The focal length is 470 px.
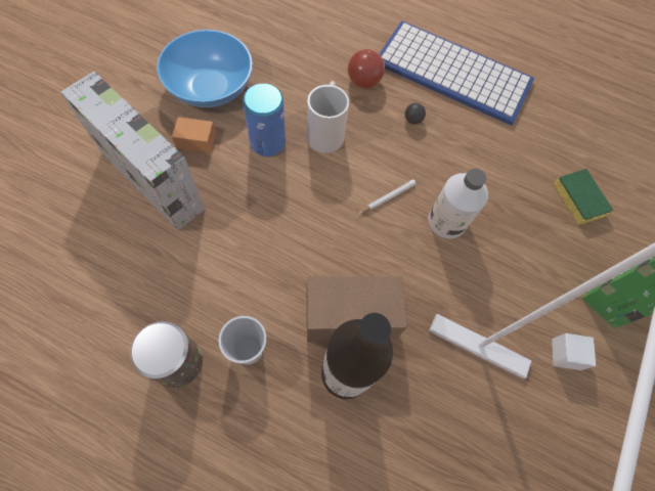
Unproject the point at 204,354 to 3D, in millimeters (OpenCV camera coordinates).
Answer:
(-188, 166, 716)

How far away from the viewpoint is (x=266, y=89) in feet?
2.520

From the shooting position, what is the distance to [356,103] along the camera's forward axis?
920 millimetres

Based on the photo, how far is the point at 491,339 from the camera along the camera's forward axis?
68.2 cm

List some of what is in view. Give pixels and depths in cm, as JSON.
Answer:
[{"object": "bowl", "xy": [205, 68], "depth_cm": 92.7}, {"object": "box", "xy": [136, 149], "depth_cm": 66.5}, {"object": "bottle", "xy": [357, 356], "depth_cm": 49.6}, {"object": "can", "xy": [166, 354], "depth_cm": 60.6}]

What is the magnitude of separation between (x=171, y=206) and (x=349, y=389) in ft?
1.272

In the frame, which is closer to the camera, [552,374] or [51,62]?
[552,374]

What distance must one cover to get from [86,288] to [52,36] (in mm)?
555

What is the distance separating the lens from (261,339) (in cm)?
69.5

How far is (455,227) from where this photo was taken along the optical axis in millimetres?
774

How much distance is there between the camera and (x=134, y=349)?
607mm

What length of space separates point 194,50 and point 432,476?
2.804ft

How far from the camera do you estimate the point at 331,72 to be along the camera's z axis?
0.948 m

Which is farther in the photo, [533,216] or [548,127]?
[548,127]

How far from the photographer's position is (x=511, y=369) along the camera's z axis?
0.721m

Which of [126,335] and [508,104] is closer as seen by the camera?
[126,335]

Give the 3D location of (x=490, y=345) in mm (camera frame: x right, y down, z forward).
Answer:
(255, 156, 734)

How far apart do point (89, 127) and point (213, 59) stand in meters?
0.310
